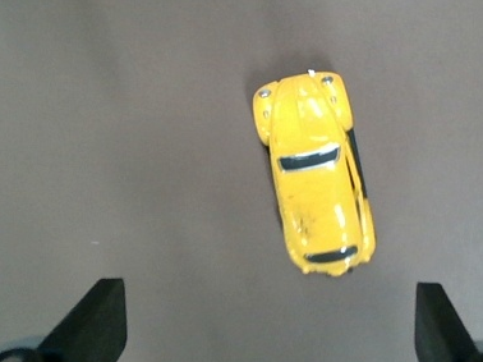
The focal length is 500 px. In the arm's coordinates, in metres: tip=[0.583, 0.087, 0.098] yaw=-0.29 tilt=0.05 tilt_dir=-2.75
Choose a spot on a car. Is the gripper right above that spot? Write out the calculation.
Car: at (312, 177)
Spot straight below the gripper: (288, 218)
Error right in the picture ≈ 0.012 m
Error up in the picture ≈ 0.019 m
Picture right, in the arm's axes = (cos(yaw), sin(yaw)) = (cos(-0.29), sin(-0.29)) = (0.958, -0.286)
Picture up, in the arm's axes = (-sin(yaw), cos(yaw)) = (0.286, 0.958)
Move = error right × picture right + error up × picture up = 0.012 × (0.958, -0.286) + 0.019 × (0.286, 0.958) = (0.017, 0.015) m
Target = tip + move = (0.583, 0.087) + (0.017, 0.015) = (0.600, 0.102) m
Distance to move = √(0.017² + 0.015²) = 0.023 m
Lined up (within 0.02 m)? 0.023 ≥ 0.02, so no
